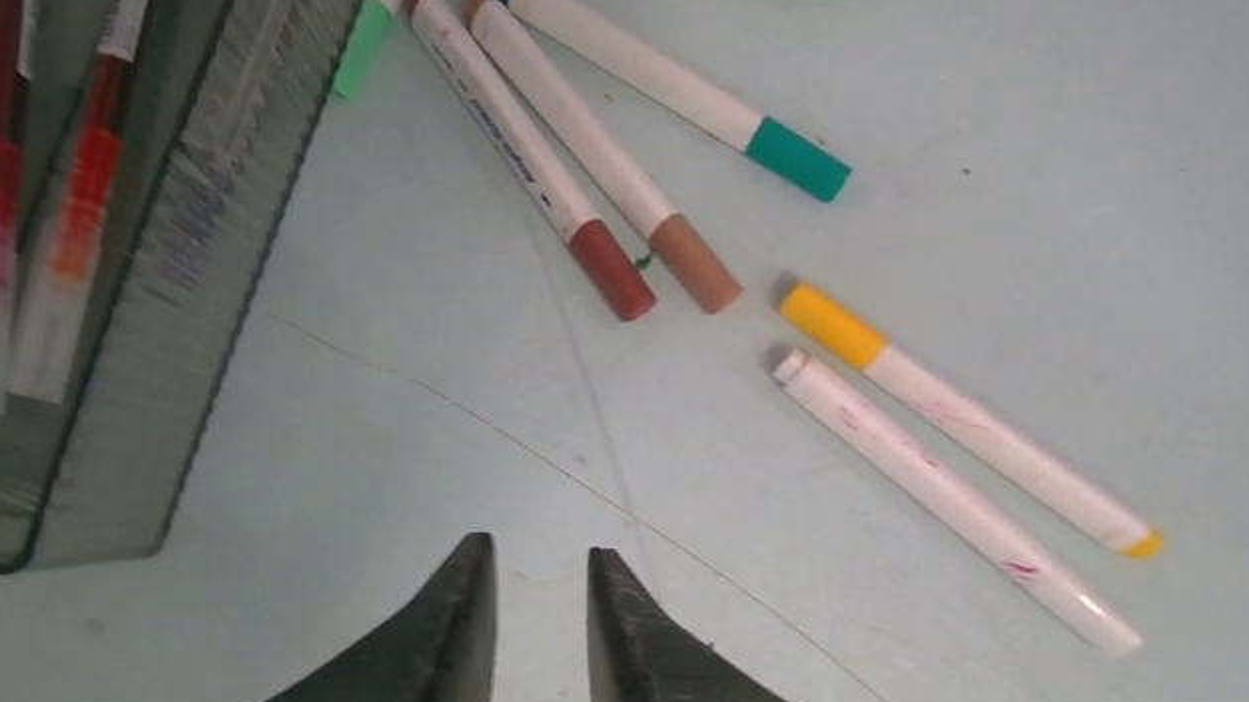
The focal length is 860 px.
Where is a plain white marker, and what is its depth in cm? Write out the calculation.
Position in the image: (950, 501)
Edges: (780, 358), (1132, 649)
Apparent span = sqrt((1132 - 780)^2 + (649 - 358)^2) = 457 px
Real span: about 12.4 cm
Distance from the camera = focal length * real span / apparent span = 860 * 12.4 / 457 = 23.3 cm
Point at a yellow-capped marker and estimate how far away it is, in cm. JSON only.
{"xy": [972, 427], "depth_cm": 23.7}
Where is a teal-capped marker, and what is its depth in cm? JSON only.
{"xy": [691, 96], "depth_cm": 25.2}
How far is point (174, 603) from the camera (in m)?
0.262
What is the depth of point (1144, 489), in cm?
24.3
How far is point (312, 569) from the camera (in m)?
0.260
